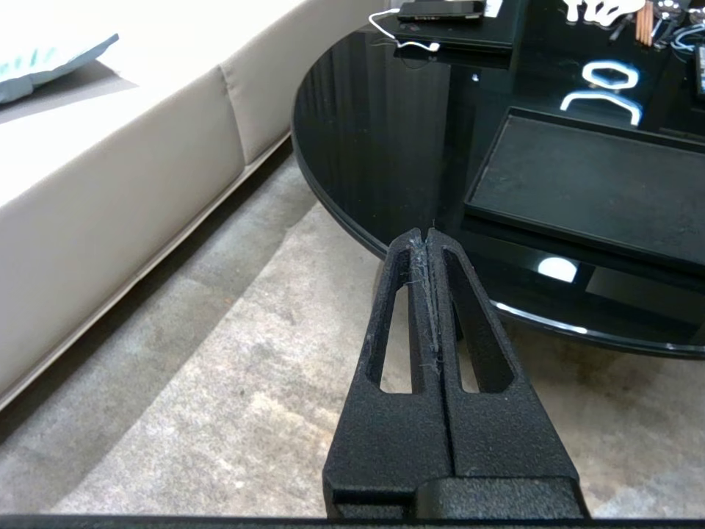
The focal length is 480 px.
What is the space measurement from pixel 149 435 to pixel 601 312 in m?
0.752

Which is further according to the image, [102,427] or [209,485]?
[102,427]

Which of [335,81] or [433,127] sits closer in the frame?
[433,127]

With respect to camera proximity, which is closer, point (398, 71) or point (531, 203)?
point (531, 203)

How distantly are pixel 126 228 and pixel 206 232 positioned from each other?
341 mm

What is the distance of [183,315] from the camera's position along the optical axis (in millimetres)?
1027

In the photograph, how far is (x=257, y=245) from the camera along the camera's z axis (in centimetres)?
116.4

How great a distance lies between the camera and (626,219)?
0.523 m

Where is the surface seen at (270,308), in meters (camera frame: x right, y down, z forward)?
(-0.170, 0.093, 1.025)

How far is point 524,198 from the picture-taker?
21.96 inches

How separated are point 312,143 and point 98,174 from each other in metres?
0.365

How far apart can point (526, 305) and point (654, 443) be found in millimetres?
533

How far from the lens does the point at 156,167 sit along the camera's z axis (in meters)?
0.894

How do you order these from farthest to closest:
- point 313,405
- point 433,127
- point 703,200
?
point 313,405 → point 433,127 → point 703,200

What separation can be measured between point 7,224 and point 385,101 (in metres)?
0.561

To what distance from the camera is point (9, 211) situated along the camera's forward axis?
0.677m

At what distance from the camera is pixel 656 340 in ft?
1.356

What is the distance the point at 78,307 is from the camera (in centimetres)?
83.4

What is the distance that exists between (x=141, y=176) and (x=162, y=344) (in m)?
0.333

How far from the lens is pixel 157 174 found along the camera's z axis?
35.45 inches

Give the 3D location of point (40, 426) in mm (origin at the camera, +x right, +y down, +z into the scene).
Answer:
(-552, 287, 875)

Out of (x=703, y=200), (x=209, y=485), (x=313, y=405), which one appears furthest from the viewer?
(x=313, y=405)

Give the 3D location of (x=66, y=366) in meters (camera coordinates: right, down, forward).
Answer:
(-0.550, 0.198, 0.954)
